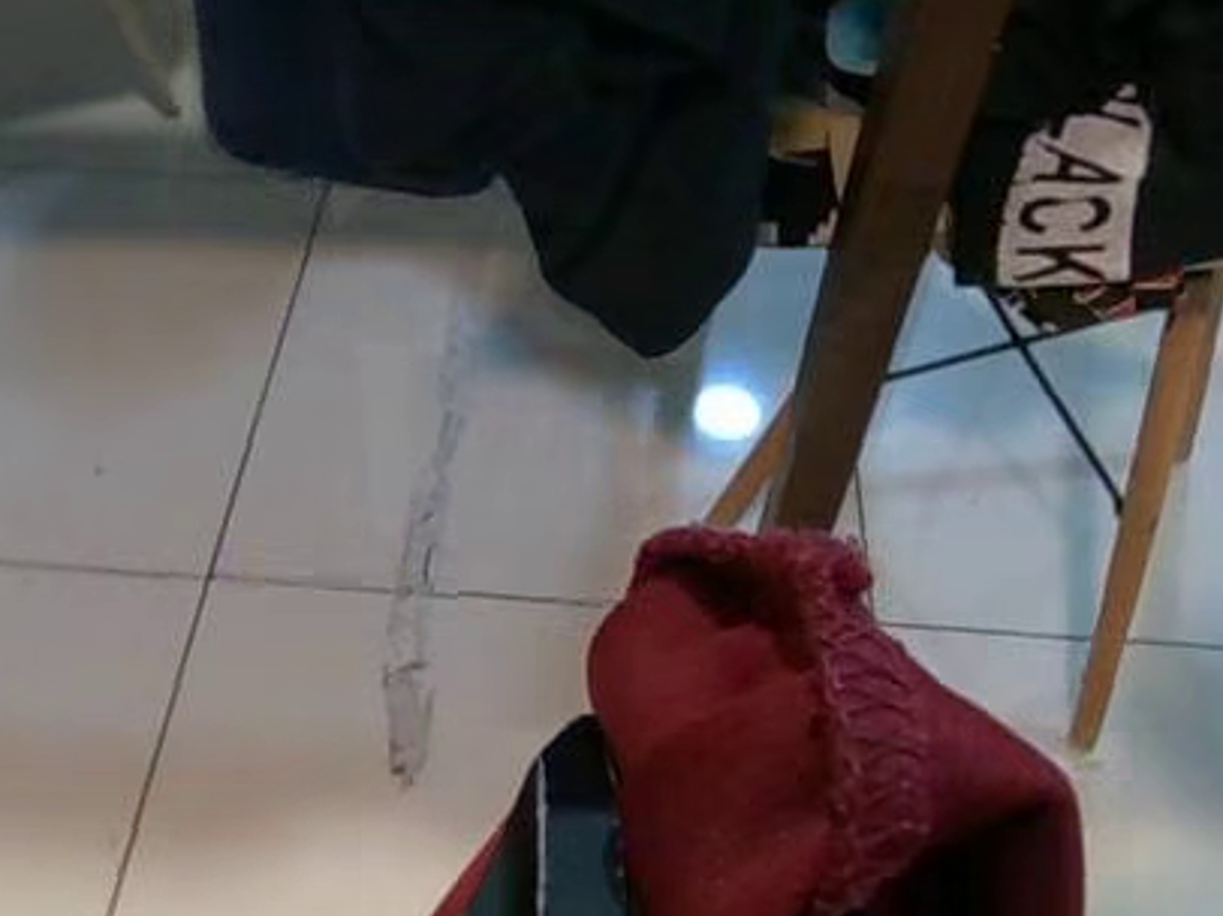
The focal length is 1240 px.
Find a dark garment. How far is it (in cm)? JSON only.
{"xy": [564, 31], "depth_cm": 45.0}
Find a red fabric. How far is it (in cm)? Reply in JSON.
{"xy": [811, 781], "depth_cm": 7.1}
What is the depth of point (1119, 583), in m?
0.868
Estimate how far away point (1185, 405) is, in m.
0.793
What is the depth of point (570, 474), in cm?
110.3
